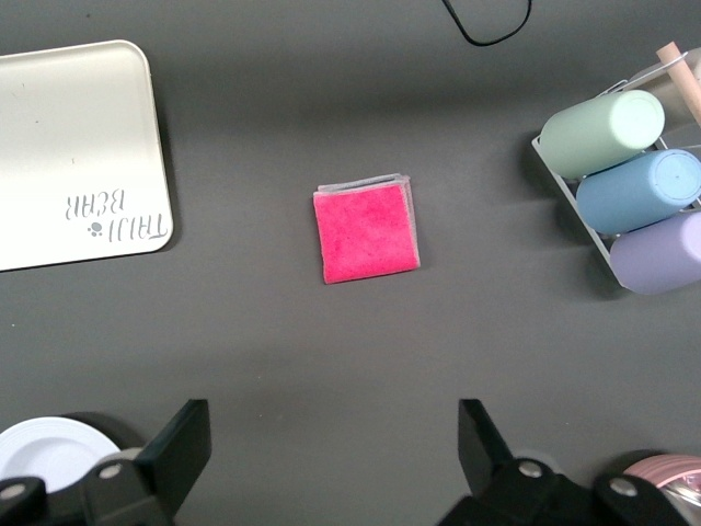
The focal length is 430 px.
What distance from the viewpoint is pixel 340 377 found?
0.557 m

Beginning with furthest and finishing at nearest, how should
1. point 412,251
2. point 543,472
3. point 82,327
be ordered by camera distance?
point 82,327 > point 412,251 > point 543,472

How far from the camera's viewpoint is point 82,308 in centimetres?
56.4

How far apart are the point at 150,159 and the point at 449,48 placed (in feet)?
1.330

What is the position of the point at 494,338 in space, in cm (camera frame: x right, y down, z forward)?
(18.2, 9.5, 54.8)

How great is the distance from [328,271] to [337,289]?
0.033m

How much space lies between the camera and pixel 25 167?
1.806ft

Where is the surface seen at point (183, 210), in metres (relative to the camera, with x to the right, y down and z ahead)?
(-0.222, -0.070, 0.550)

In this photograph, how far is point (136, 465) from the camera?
116 millimetres

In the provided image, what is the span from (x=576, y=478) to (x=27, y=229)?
0.796m

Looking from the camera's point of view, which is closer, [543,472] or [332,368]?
[543,472]

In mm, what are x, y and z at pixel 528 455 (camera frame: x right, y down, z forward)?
(230, 251, 554)

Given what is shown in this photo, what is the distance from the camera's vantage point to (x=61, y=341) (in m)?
0.568

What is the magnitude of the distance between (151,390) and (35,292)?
20.5 centimetres

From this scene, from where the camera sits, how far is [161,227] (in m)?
0.549

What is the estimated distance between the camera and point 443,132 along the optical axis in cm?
53.3

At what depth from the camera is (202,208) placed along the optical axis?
549mm

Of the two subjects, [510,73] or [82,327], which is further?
[82,327]

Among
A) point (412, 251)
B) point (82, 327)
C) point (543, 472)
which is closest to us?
point (543, 472)

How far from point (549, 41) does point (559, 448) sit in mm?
522

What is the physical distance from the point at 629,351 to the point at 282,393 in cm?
45.6

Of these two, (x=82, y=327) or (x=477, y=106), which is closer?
(x=477, y=106)

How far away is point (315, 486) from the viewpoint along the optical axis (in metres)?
0.567
